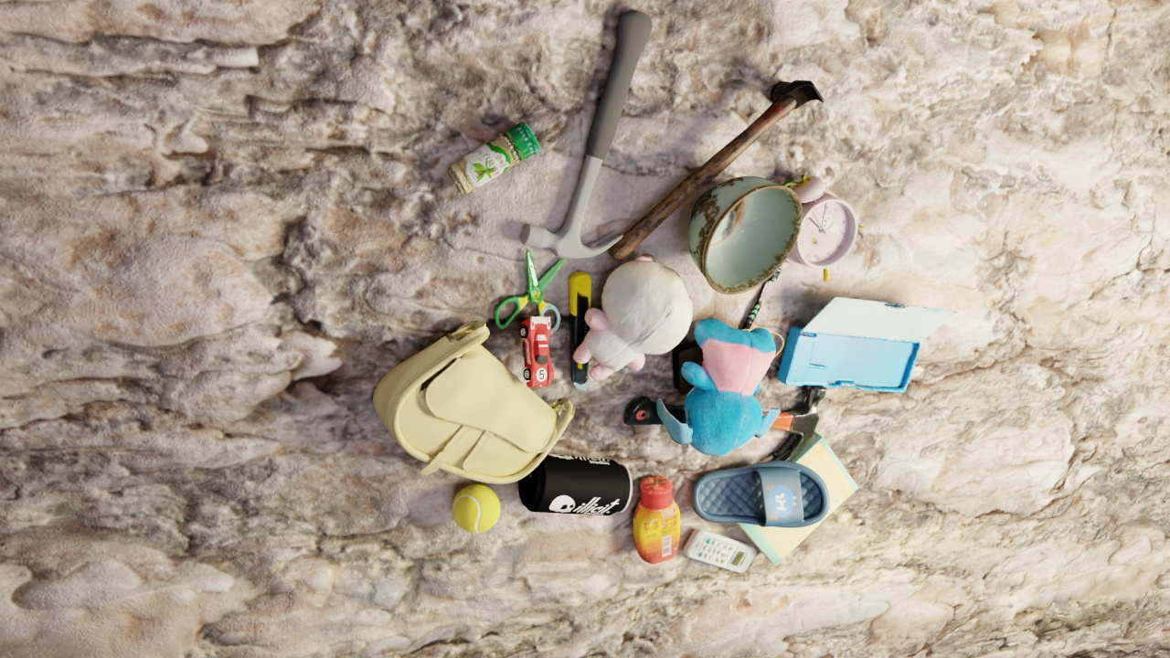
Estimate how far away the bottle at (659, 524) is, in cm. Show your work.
Edges: (656, 474), (656, 563)
Physical size ≈ 13.6 cm
Size in pixels = 563 − 474 = 89 px
Focal length ≈ 840 px
Depth = focal length × physical size ÷ size in pixels = 840 × 13.6 ÷ 89 = 128.4 cm
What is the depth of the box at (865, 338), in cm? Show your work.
Edges: (778, 378), (952, 313)
Physical size ≈ 28.8 cm
Size in pixels = √((952 − 778)² + (378 − 313)²) = 186 px
Depth = focal length × physical size ÷ size in pixels = 840 × 28.8 ÷ 186 = 130.1 cm
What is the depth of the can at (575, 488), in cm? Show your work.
Edges: (518, 483), (632, 489)
Physical size ≈ 16.1 cm
Size in pixels = √((632 − 518)² + (489 − 483)²) = 114 px
Depth = focal length × physical size ÷ size in pixels = 840 × 16.1 ÷ 114 = 118.6 cm
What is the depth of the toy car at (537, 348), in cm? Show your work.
Edges: (535, 316), (539, 388)
Physical size ≈ 9.4 cm
Size in pixels = √((539 − 535)² + (388 − 316)²) = 72 px
Depth = focal length × physical size ÷ size in pixels = 840 × 9.4 ÷ 72 = 109.7 cm
